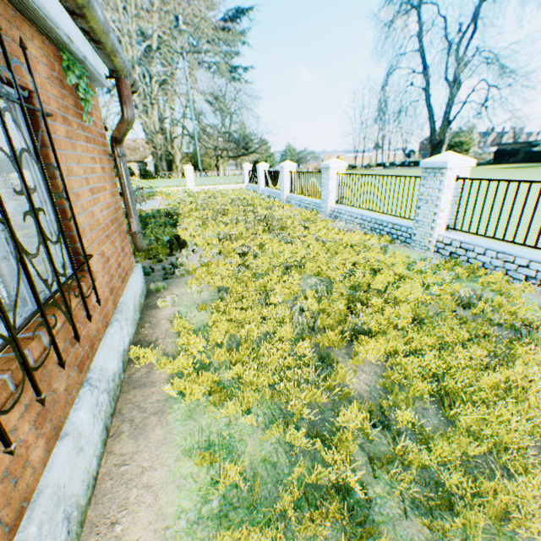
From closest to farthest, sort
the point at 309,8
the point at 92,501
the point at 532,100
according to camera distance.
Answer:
1. the point at 92,501
2. the point at 532,100
3. the point at 309,8

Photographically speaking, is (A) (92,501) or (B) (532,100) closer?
(A) (92,501)

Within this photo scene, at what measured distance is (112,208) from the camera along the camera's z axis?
4680 millimetres

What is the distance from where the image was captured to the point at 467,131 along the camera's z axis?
56.9 meters

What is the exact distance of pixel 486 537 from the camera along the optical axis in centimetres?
184

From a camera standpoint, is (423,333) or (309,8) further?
(309,8)

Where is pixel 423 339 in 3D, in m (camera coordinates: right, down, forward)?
(2.12, 0.96, 3.75)

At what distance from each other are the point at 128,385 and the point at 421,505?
10.2 feet

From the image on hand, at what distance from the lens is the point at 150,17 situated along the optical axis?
57.3 m

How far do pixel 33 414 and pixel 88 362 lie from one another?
3.44 feet

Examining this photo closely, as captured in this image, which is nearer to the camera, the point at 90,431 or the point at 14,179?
the point at 90,431

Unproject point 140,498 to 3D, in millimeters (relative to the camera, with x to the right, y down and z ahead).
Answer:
(-1024, 1798, 2135)

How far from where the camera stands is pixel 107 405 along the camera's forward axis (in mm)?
2742

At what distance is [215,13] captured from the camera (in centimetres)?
5812

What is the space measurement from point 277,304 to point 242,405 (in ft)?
7.58

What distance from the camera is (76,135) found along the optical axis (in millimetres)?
3352

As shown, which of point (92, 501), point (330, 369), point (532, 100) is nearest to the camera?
point (92, 501)

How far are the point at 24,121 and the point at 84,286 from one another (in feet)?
5.06

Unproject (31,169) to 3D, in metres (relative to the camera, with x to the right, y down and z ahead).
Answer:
(-2.19, -0.93, 2.48)

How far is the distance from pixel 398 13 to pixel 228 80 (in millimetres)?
37847

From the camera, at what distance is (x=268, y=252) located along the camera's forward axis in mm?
7289

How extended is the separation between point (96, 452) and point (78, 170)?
9.99 ft

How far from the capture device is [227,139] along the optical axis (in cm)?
7294
